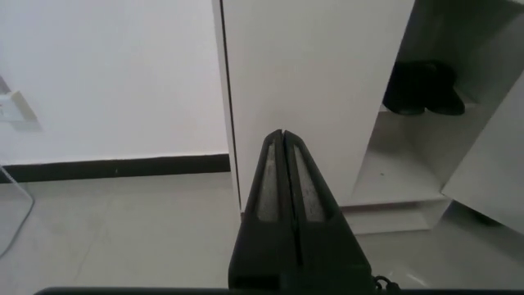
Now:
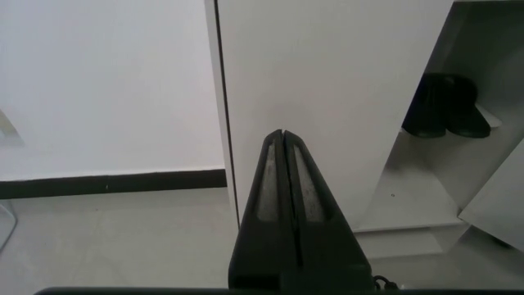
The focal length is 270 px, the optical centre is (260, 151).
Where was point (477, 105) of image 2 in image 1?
[455, 87]
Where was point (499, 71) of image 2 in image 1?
[473, 57]
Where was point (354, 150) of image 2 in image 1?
[342, 123]
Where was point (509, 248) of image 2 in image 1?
[490, 225]
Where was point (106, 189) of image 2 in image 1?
[116, 173]
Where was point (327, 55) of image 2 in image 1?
[314, 35]
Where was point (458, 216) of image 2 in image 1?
[441, 192]
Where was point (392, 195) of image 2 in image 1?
[381, 174]
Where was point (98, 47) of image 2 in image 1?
[112, 37]
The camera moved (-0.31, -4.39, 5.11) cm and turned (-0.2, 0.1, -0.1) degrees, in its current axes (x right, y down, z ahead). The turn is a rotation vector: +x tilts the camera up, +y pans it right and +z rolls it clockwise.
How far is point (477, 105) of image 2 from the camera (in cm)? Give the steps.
Same point in image 1: (455, 87)
Lens distortion: small
Corrected for the turn = (455, 87) rotated by (0.2, -0.1, 0.1) degrees = (455, 86)
Disparity in x = 455 - 477 = -22 px
Pixels from centre = 455 - 260 = 195 px
Depth = (focal length × move right - pixels from centre × move ahead) / disparity = (270 × (-0.31) - 195 × 5.11) / (-22) = (-83.7 - 996.45) / (-22) = -1080.15 / (-22) = 49.1 cm
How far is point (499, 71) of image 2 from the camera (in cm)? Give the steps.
Same point in image 1: (473, 57)
Lens distortion: small
Corrected for the turn = (473, 57) rotated by (0.2, -0.1, 0.1) degrees = (473, 56)
Disparity in x = 473 - 499 = -26 px
Pixels from centre = 473 - 260 = 213 px
Depth = (focal length × move right - pixels from centre × move ahead) / disparity = (270 × (-0.31) - 213 × 5.11) / (-26) = (-83.7 - 1088.43) / (-26) = -1172.13 / (-26) = 45.1 cm
